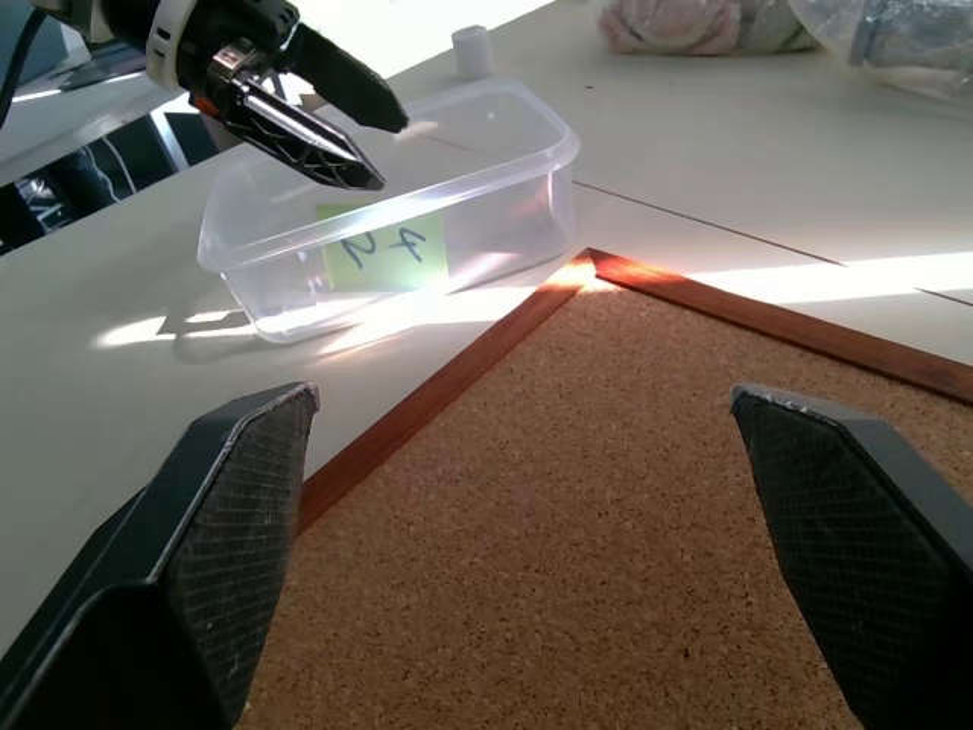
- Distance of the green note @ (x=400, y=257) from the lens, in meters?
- It's roughly 0.311 meters from the lens.
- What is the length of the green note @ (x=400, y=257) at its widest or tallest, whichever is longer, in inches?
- About 2.4 inches.
